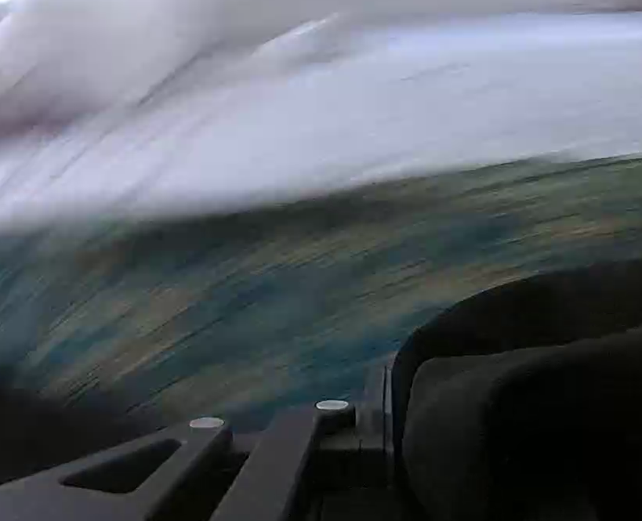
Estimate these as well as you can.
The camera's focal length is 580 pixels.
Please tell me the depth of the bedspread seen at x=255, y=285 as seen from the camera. 42.4 centimetres.
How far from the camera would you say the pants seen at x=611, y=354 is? 6.8 centimetres.
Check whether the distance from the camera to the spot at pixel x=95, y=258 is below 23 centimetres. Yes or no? No.
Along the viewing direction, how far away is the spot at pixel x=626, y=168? 48.9 centimetres.
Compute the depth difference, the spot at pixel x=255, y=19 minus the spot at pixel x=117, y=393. 121.5 centimetres.
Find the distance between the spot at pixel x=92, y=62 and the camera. 102.7 centimetres.
